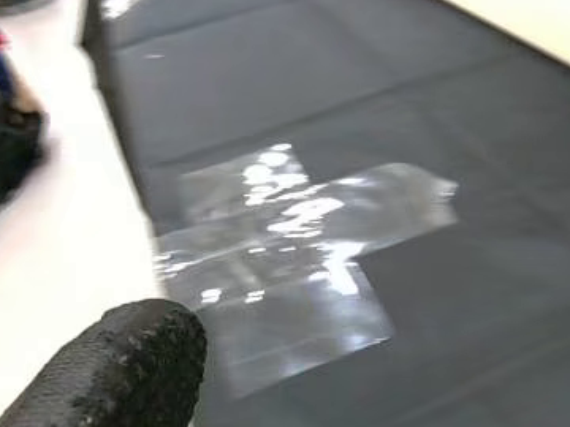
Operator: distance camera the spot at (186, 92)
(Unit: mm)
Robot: Approx. 432 mm
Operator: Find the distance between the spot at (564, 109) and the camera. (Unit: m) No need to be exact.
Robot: Approx. 0.32 m
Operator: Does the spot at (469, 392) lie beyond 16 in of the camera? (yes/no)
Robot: No
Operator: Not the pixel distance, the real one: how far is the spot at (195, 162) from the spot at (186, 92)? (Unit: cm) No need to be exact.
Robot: Approx. 9 cm
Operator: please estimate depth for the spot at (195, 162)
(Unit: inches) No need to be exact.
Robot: Approx. 14 in
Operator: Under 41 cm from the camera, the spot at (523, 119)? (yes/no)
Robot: Yes
